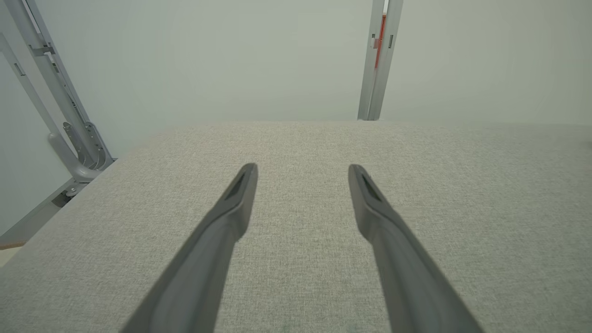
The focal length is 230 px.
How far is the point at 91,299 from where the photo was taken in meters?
0.181

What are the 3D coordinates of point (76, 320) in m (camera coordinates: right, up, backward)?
(-0.176, -0.130, -0.168)

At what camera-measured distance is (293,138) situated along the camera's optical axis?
390mm

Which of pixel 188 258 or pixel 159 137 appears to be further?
pixel 159 137

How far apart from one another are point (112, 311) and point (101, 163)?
93.9 centimetres

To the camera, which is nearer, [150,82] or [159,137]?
[159,137]

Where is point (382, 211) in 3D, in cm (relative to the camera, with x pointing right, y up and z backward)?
(3.0, -1.8, -7.7)

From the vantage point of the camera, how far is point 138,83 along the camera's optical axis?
72.0 centimetres

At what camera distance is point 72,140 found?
0.817 metres

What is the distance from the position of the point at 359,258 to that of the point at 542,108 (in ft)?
3.229

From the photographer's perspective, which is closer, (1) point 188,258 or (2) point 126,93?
(1) point 188,258

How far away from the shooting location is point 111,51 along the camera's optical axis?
2.180 feet

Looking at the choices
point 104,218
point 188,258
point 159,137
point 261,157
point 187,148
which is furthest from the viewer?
point 159,137

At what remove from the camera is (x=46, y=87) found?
0.695 metres

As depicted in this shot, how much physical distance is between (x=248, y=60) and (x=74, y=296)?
65.0 centimetres

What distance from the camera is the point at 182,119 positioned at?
78.7 centimetres

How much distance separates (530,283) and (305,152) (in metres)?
0.275

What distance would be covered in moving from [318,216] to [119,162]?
0.350m

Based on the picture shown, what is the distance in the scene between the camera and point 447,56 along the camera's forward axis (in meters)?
0.656

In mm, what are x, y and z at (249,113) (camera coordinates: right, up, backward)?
(-157, 158, -774)

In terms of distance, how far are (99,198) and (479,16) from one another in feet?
3.062

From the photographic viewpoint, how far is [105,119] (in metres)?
0.792

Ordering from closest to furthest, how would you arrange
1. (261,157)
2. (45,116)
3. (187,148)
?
(261,157), (187,148), (45,116)
